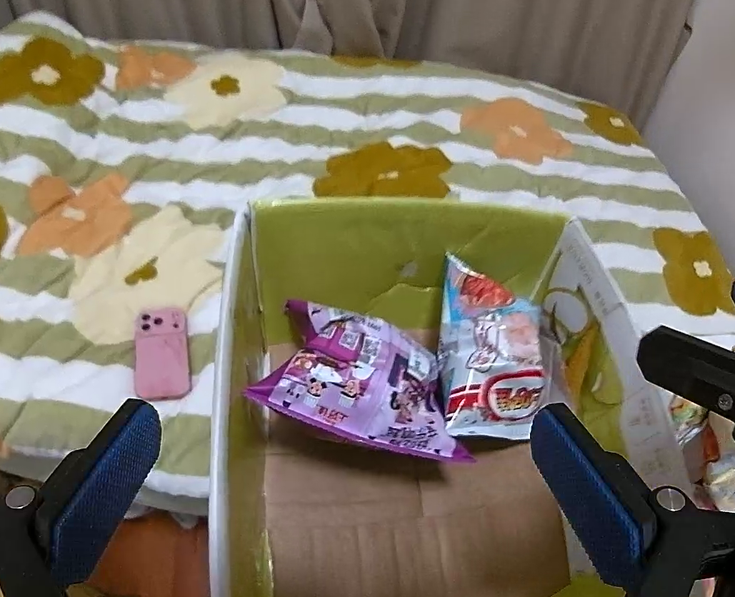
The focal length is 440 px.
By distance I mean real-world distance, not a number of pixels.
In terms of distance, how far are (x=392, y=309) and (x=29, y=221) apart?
630 millimetres

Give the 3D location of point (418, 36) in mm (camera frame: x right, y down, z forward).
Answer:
(161, -778, 1142)

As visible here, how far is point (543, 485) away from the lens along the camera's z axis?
0.30 metres

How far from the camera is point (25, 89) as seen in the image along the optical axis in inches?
25.47

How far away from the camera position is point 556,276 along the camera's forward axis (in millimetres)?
335

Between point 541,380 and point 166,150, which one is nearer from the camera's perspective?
point 541,380

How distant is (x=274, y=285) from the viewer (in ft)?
1.00

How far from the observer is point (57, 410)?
0.43m

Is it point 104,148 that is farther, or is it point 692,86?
point 692,86

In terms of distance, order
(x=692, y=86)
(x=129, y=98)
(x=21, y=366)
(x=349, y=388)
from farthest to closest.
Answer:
(x=692, y=86), (x=129, y=98), (x=21, y=366), (x=349, y=388)

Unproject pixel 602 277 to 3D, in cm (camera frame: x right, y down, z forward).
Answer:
(17.1, -1.4, 28.8)

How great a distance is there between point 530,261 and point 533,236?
2.5cm

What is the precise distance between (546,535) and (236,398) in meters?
0.25

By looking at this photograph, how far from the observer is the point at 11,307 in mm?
496

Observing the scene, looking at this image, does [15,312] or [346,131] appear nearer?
[15,312]

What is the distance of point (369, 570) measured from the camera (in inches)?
10.00

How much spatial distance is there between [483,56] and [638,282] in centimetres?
84.5

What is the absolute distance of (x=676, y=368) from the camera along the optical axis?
0.11 m

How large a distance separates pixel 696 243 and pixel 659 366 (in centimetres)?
97.5

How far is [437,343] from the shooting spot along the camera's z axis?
0.35 meters

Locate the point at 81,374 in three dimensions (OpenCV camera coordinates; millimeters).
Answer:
(-360, 101, 467)

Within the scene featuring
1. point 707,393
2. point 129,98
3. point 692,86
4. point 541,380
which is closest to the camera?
point 707,393

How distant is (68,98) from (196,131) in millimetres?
319
